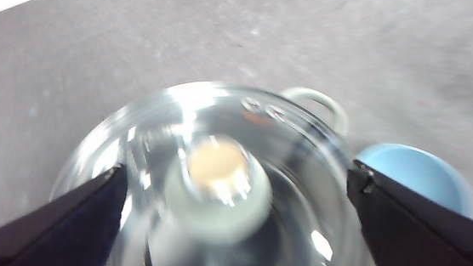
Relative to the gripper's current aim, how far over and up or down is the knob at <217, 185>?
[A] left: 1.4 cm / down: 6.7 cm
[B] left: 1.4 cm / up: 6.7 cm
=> [A]
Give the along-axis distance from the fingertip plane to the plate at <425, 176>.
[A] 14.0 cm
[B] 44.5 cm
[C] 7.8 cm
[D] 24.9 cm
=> [D]
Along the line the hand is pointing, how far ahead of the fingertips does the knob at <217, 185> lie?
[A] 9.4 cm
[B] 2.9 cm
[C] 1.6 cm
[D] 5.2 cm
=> [A]
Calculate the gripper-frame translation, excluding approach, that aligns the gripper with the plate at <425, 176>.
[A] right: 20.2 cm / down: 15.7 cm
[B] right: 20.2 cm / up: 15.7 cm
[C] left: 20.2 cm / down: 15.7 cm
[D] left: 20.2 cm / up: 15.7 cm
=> [A]
